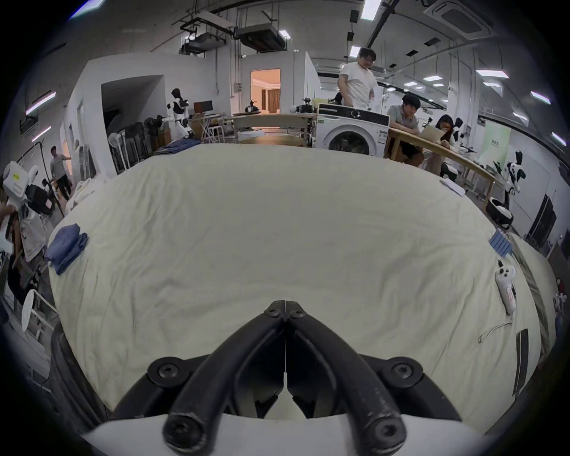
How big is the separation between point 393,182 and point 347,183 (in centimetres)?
21.0

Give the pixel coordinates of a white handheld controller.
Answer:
(505, 287)

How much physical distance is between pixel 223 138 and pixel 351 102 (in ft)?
11.421

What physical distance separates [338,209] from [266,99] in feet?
22.412

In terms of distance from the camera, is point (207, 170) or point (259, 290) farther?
point (207, 170)

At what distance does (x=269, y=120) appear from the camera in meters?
1.308

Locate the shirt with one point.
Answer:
[66, 247]

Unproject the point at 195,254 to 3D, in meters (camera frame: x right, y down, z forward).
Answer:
(-0.145, 0.043, 0.247)

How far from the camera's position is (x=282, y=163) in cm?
59.8

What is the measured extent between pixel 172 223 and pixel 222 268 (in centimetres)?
17.9

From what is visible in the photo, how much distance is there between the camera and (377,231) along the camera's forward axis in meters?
0.301

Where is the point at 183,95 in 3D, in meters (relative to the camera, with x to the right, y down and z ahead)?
(-3.029, -3.952, 3.357)

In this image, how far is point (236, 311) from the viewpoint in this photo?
0.182 m

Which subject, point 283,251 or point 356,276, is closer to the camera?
point 356,276

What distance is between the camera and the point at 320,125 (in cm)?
116.5

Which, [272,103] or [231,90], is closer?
[231,90]

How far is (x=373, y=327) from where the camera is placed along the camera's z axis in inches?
6.41

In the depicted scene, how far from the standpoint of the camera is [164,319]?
159mm

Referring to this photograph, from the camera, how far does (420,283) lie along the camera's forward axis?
0.204m
